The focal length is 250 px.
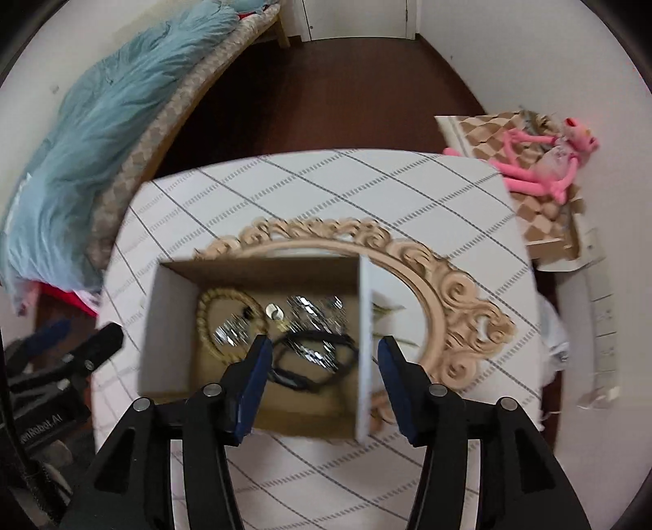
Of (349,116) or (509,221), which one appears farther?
(349,116)

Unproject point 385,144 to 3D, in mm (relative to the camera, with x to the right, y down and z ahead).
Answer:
(238, -514, 859)

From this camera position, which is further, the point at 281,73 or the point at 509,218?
the point at 281,73

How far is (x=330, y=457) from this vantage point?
180mm

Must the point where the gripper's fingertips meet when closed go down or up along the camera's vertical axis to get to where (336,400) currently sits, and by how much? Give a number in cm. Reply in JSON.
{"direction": "down", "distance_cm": 6.9}

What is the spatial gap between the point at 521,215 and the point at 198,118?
157.8cm

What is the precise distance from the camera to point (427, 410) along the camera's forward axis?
0.224ft

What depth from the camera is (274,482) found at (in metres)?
0.174

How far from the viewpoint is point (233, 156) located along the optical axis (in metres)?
0.935

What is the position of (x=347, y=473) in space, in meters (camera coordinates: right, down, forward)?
(0.020, 0.174, 0.172)

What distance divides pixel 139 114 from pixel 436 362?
70.3 centimetres

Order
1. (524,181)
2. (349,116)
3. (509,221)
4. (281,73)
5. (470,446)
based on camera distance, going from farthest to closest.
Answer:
(281,73)
(349,116)
(524,181)
(509,221)
(470,446)

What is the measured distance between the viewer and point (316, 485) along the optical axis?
170 mm

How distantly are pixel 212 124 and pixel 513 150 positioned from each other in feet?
4.375

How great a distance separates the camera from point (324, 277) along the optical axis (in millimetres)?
199

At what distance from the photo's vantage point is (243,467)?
0.182 metres

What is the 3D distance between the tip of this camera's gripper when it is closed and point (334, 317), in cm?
8.8

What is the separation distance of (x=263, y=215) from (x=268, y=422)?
0.206 m

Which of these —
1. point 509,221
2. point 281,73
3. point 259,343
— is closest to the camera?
point 259,343

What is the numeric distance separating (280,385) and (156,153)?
23.86 inches

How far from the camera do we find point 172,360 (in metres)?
0.196

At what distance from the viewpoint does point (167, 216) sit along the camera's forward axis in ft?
0.959

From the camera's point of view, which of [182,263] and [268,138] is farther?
[268,138]

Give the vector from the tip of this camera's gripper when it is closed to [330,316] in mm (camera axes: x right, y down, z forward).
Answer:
(4, -2, 89)

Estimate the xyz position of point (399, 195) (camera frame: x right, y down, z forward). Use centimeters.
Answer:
(8.1, -8.8, 25.3)

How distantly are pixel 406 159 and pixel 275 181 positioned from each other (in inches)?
6.29

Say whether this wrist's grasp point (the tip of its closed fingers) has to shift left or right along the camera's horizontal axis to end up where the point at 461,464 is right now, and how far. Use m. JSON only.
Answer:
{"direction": "right", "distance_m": 0.034}
